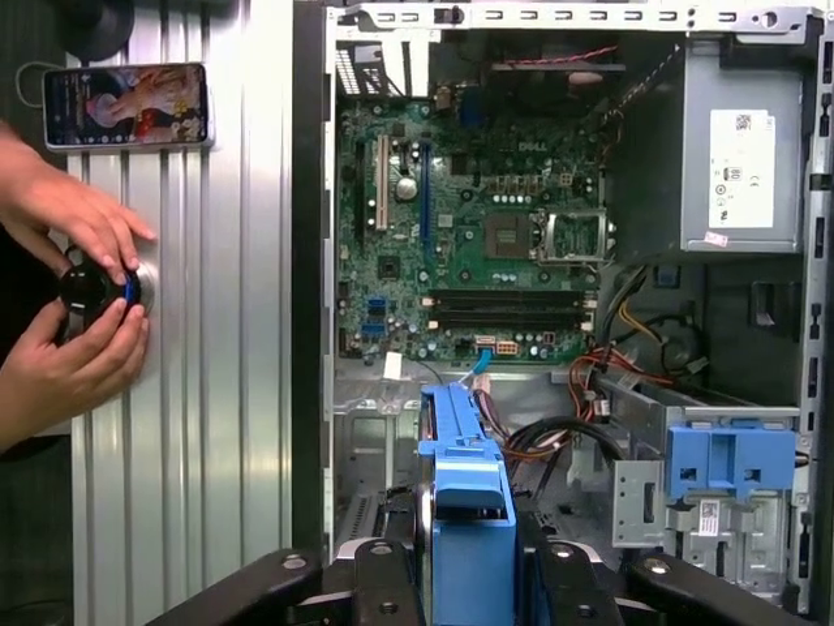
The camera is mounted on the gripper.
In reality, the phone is 76 mm wide.
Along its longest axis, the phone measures 164 mm.
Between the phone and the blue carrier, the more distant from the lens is the phone.
